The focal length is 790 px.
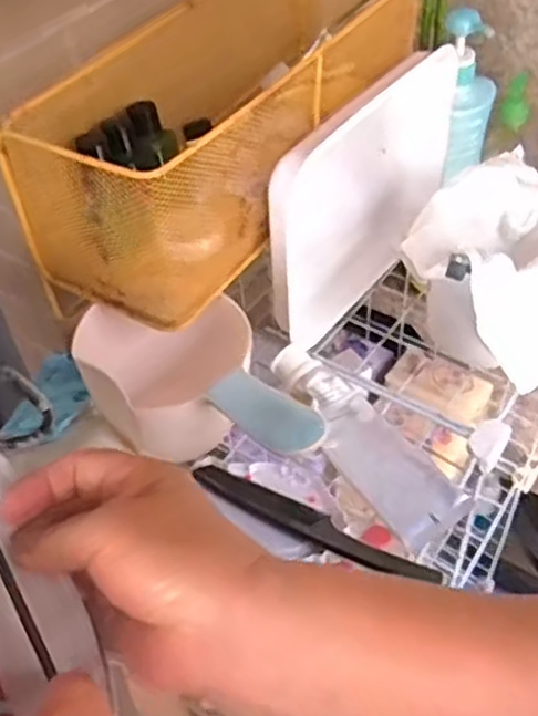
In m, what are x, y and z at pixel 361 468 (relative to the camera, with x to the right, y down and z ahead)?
(0.063, 0.076, 0.541)

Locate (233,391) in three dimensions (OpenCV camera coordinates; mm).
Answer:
(-21, 19, 467)

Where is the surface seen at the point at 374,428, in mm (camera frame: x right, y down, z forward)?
(75, 51, 562)

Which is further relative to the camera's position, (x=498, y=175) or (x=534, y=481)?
(x=534, y=481)

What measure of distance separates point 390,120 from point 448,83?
5.8 cm

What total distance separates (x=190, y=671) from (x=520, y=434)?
0.654 metres

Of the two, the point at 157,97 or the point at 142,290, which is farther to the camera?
the point at 157,97

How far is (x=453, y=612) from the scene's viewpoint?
0.930 feet

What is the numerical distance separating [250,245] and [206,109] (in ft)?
0.595

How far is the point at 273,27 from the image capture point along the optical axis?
67.5cm

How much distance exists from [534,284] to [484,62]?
42.5 centimetres

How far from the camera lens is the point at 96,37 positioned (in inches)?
20.50

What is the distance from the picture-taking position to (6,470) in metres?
0.374

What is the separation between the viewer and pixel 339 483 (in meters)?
0.541

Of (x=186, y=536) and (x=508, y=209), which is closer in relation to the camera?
(x=186, y=536)

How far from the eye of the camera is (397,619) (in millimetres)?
280

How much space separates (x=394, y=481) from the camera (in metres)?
0.533

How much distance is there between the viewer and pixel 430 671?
27.8 centimetres

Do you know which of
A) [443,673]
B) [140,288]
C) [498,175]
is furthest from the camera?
[498,175]

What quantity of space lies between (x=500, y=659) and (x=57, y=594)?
17.8 cm

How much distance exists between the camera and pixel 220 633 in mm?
285

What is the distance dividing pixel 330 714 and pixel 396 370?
1.899ft

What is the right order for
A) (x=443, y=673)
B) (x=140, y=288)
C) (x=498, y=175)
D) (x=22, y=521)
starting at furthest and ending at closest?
(x=498, y=175) → (x=140, y=288) → (x=22, y=521) → (x=443, y=673)
